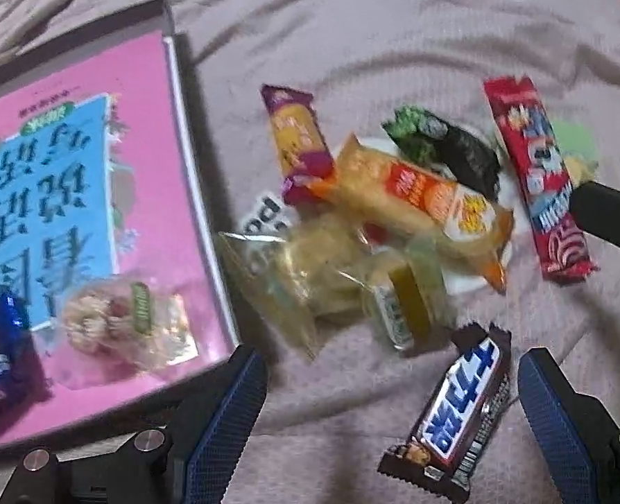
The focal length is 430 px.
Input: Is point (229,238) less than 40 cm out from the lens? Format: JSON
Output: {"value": true}
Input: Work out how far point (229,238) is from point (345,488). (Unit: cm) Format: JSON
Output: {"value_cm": 11.7}
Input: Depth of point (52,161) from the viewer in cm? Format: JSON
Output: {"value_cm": 25.0}
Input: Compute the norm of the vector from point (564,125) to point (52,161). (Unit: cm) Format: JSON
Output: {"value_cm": 35.0}
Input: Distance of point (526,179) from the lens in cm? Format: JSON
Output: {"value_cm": 18.9}
